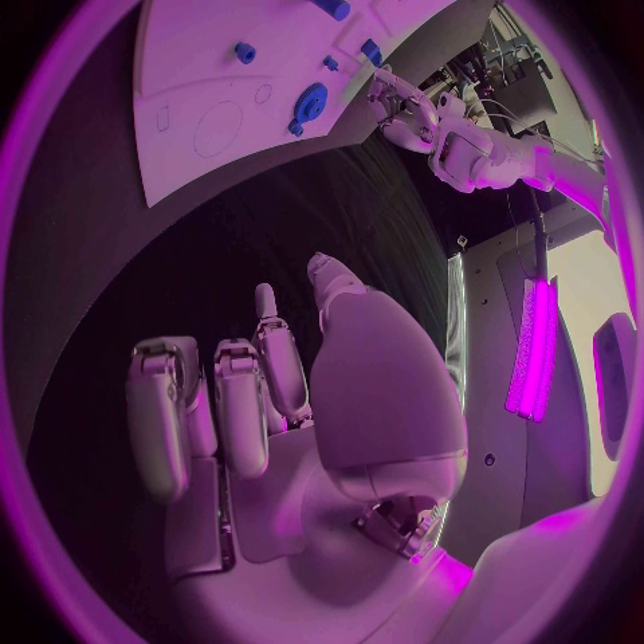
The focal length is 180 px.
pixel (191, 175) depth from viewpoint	16 cm.
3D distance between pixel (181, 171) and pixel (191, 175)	2 cm.
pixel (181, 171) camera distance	15 cm.
